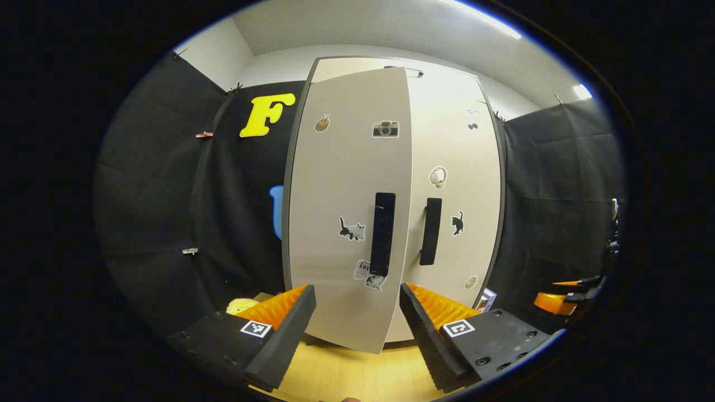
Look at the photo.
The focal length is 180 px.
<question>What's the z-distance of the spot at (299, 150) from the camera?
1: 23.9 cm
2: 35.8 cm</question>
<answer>2</answer>
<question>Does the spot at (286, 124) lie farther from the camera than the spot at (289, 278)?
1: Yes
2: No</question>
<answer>1</answer>
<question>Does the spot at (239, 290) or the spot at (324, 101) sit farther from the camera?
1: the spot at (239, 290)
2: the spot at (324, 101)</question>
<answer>1</answer>
